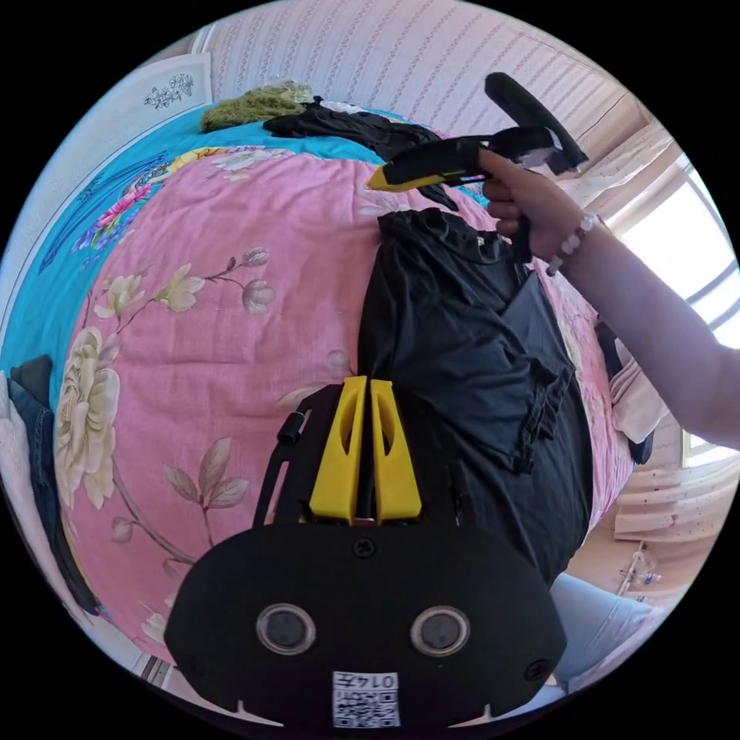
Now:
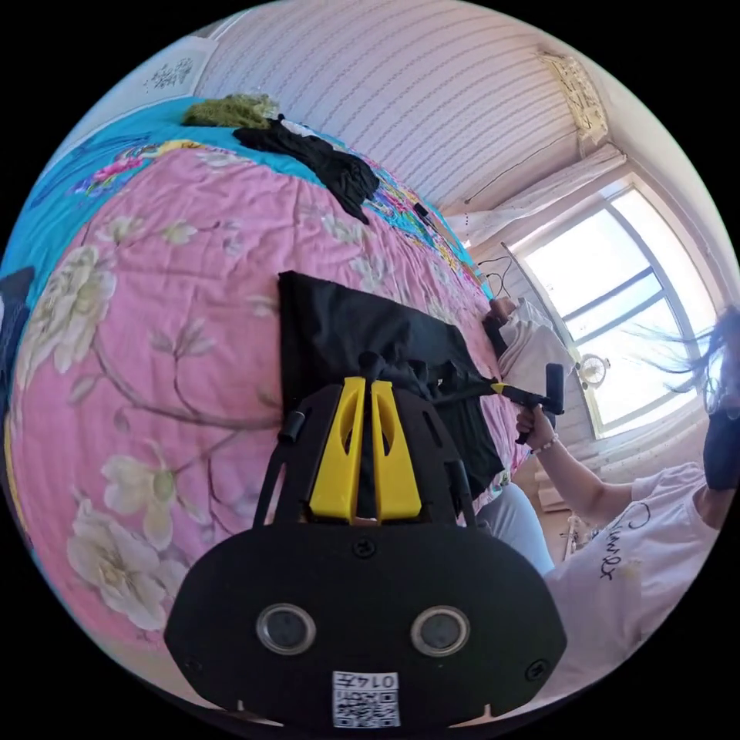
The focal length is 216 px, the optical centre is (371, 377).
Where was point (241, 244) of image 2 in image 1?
[271, 289]
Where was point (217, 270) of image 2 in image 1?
[238, 348]
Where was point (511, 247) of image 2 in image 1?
[607, 221]
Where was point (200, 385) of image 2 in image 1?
hidden
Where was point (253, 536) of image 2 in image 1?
on the gripper
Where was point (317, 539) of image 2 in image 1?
on the gripper
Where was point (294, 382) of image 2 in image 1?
hidden
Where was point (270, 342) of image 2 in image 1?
hidden
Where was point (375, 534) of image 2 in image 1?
on the gripper
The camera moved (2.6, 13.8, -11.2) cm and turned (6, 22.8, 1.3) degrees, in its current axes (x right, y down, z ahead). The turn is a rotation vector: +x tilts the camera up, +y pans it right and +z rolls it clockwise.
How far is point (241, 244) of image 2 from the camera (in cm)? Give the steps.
Same point in image 1: (271, 289)
Lens distortion: too large to triangulate
Depth ≈ 26.6 cm
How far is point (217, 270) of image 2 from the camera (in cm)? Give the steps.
Same point in image 1: (238, 348)
Lens distortion: too large to triangulate
Depth ≈ 23.0 cm
